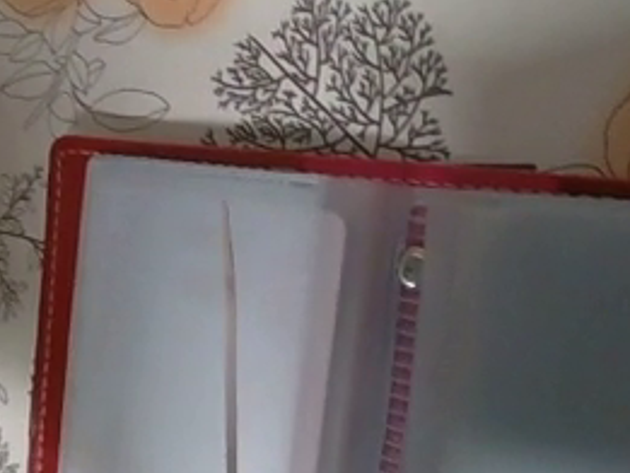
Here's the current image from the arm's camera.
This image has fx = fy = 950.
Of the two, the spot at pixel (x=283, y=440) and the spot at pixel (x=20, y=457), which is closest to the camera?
The spot at pixel (x=283, y=440)
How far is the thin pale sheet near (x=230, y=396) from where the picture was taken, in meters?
About 0.155 meters
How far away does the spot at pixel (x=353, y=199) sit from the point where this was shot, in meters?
About 0.148 meters
